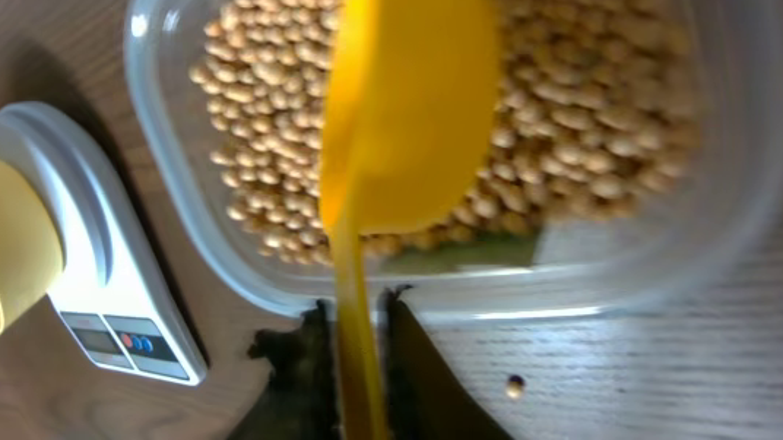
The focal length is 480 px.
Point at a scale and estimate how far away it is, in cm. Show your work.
Location: (110, 296)
Endpoints: (14, 104), (157, 378)
Size in pixels = √((157 - 14)² + (378 - 104)²) = 309 px
Physical size ≈ 21.8 cm
Distance = focal length · physical size / size in pixels = 480 · 21.8 / 309 = 33.9 cm
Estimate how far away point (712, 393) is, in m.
0.164
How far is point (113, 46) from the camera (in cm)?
27.0
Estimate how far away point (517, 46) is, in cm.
12.2
